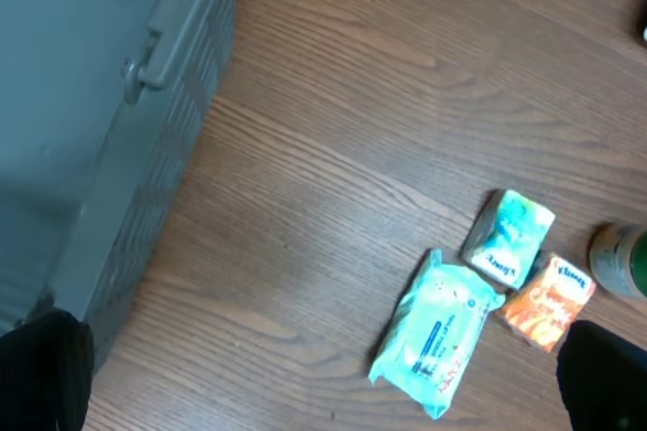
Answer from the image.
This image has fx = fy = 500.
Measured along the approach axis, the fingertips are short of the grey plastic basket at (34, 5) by 0.371 meters.
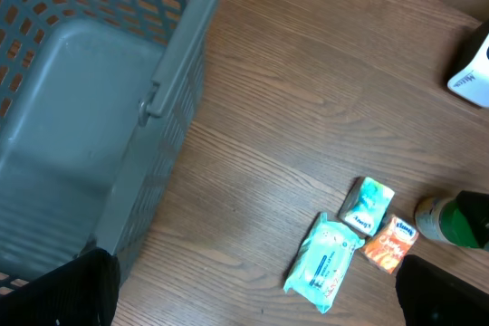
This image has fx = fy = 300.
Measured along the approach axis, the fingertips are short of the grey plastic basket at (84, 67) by 0.371 meters.
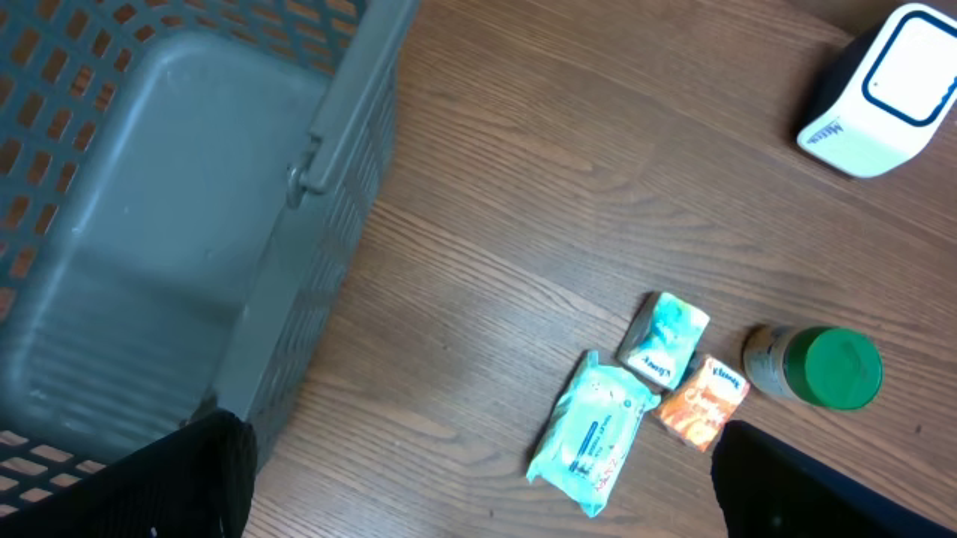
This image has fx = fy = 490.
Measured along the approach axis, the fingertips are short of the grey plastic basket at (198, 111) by 0.371 meters.
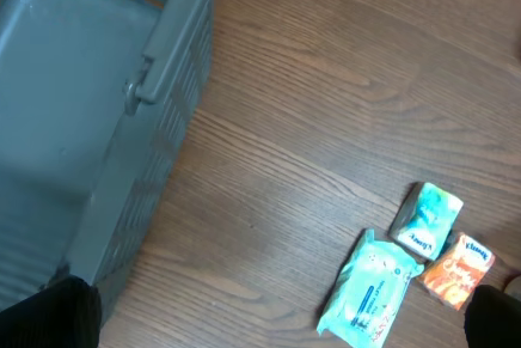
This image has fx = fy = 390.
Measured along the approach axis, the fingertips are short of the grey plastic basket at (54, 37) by 0.371 meters.
